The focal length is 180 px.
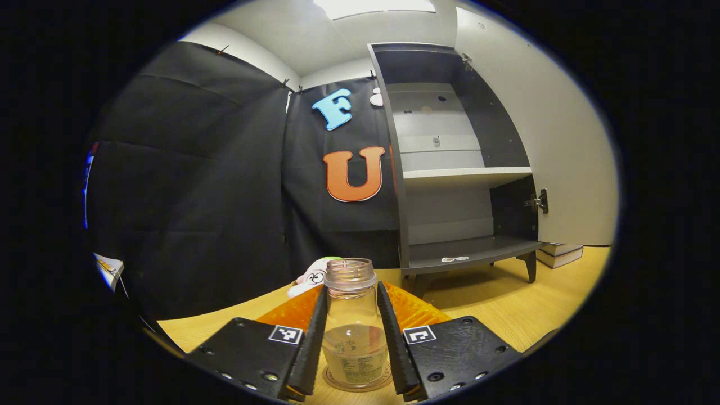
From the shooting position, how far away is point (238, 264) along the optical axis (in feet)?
2.15

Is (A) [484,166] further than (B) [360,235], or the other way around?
(B) [360,235]

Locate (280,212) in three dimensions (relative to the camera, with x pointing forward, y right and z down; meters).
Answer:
(0.882, -0.405, 0.055)

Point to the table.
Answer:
[505,304]

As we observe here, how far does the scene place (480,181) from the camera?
15.42 inches

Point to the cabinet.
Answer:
(450, 169)

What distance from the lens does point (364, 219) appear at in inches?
32.37

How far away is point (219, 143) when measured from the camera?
636 mm

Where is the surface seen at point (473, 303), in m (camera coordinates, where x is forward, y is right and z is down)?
(0.322, 0.298, 0.290)

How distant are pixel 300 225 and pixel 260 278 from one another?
38.5 centimetres

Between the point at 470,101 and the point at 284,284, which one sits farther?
the point at 284,284

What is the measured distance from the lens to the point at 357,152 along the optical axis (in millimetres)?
896

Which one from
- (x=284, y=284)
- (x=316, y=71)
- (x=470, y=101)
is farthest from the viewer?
(x=316, y=71)

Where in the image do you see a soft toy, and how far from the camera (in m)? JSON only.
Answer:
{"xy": [311, 276], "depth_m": 0.467}

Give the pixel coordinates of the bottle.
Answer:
(354, 325)

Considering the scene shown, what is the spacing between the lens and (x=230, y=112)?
2.133 ft

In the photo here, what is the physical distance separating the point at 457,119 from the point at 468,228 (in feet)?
1.68

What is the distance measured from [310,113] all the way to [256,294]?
4.033ft

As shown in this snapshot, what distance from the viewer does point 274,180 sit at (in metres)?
0.88

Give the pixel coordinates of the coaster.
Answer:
(356,385)

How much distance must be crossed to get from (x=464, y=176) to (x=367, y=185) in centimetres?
54.0

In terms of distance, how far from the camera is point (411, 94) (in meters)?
0.66
